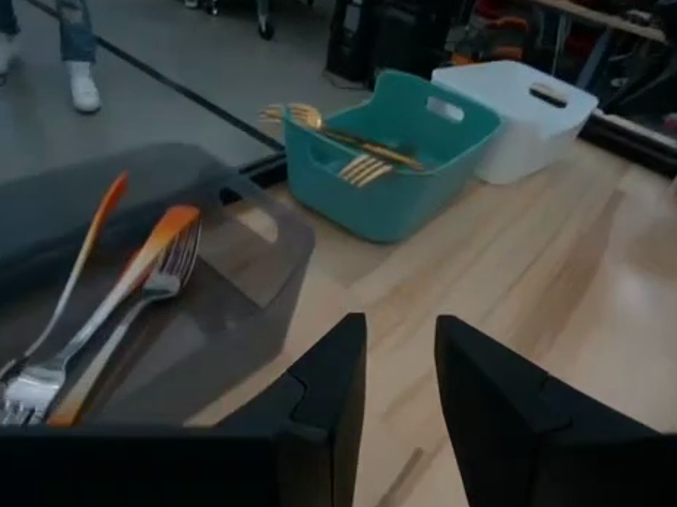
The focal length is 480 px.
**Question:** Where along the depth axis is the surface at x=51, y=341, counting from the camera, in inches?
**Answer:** 10.4 inches

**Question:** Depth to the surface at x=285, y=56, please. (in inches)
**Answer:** 126.7 inches

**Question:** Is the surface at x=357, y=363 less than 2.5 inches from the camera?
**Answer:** Nope

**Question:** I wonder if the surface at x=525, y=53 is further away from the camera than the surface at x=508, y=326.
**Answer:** Yep

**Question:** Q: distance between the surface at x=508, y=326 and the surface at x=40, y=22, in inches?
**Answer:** 140.6 inches

